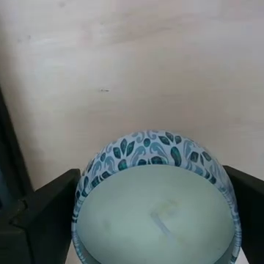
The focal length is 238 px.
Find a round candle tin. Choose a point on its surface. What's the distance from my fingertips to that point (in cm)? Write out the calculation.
Where the fingertips would meet: pixel (147, 175), depth ≈ 11.0 cm
Round candle tin: pixel (154, 202), depth ≈ 7.9 cm
Forward = object depth - fingertip depth = 7.9 - 11.0 = -3.1 cm
Right of the fingertips ≈ 0.0 cm
Down from the fingertips ≈ 0.4 cm
Distance = √(forward² + right² + down²) = √((-3.1)² + 0.0² + 0.4²) = 3.1 cm
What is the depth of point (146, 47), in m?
0.115
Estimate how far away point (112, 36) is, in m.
0.115
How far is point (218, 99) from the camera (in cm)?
12.0
